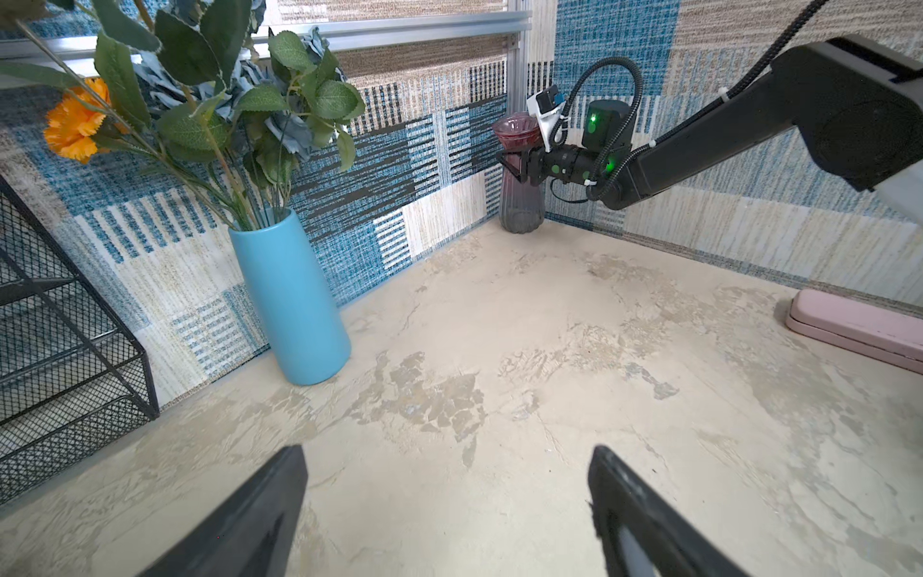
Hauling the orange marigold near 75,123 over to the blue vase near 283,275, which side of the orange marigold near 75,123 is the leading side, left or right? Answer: right
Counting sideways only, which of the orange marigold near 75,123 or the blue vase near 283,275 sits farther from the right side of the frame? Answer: the orange marigold
